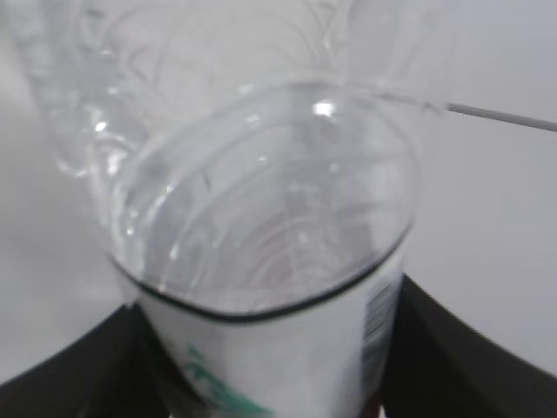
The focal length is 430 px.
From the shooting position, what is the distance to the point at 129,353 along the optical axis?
0.075m

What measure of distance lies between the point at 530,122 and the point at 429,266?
0.403 ft

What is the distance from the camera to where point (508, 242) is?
255 millimetres

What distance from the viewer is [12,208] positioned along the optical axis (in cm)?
21.3

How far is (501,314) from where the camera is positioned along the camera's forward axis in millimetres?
241

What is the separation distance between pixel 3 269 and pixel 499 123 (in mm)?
304

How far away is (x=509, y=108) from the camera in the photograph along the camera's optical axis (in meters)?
0.292

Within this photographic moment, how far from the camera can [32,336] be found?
23.6cm

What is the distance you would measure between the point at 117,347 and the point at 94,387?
0.041 feet

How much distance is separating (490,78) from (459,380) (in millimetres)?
283

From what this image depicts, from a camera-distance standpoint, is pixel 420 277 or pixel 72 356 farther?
pixel 420 277

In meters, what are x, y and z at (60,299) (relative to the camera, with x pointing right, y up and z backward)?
(-0.126, -0.061, -0.246)

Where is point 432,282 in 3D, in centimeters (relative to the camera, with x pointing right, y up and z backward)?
(9.0, -5.3, -25.3)

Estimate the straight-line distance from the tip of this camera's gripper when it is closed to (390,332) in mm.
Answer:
38

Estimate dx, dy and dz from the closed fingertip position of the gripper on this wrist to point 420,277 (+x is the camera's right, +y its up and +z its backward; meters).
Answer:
(0.085, -0.025, -0.134)

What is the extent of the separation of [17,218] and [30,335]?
0.068 metres

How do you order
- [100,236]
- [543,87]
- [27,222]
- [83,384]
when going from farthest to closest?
[543,87] → [100,236] → [27,222] → [83,384]

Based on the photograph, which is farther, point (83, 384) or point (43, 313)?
point (43, 313)

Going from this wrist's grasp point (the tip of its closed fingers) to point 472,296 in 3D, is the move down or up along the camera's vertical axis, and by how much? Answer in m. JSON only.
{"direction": "down", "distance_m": 0.034}

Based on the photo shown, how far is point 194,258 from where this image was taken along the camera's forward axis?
23.1 cm

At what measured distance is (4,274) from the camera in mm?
213

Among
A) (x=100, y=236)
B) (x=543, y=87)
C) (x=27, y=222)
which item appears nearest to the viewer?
(x=27, y=222)

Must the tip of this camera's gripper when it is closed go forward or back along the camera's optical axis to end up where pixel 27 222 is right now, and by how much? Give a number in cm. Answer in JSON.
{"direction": "forward", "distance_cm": 9.8}

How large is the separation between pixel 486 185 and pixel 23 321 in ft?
0.919

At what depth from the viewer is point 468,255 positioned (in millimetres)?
255

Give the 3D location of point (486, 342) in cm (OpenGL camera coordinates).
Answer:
(3.7, -2.7, -7.7)

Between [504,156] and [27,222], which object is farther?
[504,156]
